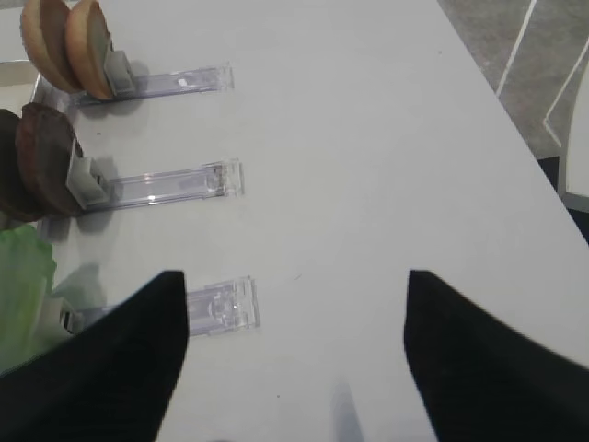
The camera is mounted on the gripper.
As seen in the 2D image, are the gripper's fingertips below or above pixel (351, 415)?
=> above
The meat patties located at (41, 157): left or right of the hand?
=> left
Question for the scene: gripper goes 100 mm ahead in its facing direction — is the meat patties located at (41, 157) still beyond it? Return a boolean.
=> true
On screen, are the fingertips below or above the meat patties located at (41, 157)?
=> below
